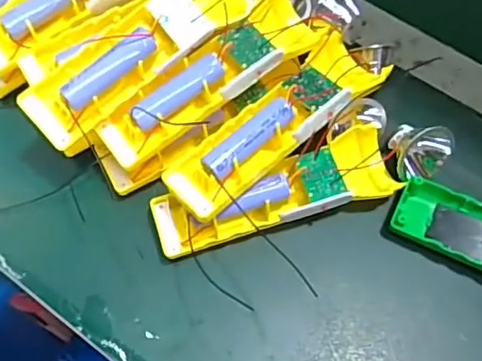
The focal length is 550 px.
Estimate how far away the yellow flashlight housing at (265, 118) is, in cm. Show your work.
Endpoints: (183, 208), (378, 47)
Physical size ~ 16.7 cm
Apparent size = sqrt((378 - 183)**2 + (208 - 47)**2) = 253 px
Distance from the camera = focal length * physical size / apparent size = 550 * 16.7 / 253 = 36.3 cm
